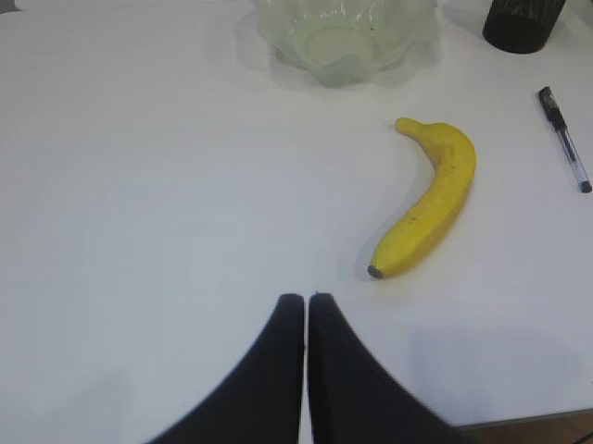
Seen from the wrist camera, the curved yellow banana is offset from the fingertips by 100 mm to the right.
Looking down the gripper's axis, the fingertips are behind the curved yellow banana by 240 mm.
